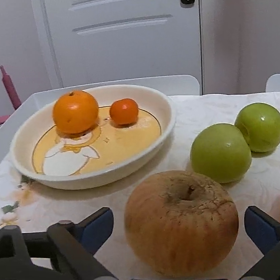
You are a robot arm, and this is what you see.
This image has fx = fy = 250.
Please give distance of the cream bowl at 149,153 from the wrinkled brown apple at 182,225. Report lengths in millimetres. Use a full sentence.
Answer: Measured in 3D, the distance from the cream bowl at 149,153 to the wrinkled brown apple at 182,225 is 116 mm.
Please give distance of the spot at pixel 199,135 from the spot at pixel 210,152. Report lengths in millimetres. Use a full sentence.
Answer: Measured in 3D, the distance from the spot at pixel 199,135 to the spot at pixel 210,152 is 21 mm.
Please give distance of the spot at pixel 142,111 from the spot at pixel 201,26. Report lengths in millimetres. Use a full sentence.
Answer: Measured in 3D, the distance from the spot at pixel 142,111 to the spot at pixel 201,26 is 944 mm.
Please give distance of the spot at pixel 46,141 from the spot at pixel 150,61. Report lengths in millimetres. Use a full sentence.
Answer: Measured in 3D, the distance from the spot at pixel 46,141 to the spot at pixel 150,61 is 1010 mm.
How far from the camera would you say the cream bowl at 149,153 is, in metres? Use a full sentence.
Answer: From the viewpoint of this photo, the cream bowl at 149,153 is 0.228 m away.
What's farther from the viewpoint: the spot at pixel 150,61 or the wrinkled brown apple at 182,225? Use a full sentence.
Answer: Given the spot at pixel 150,61 and the wrinkled brown apple at 182,225, the farther one from the lens is the spot at pixel 150,61.
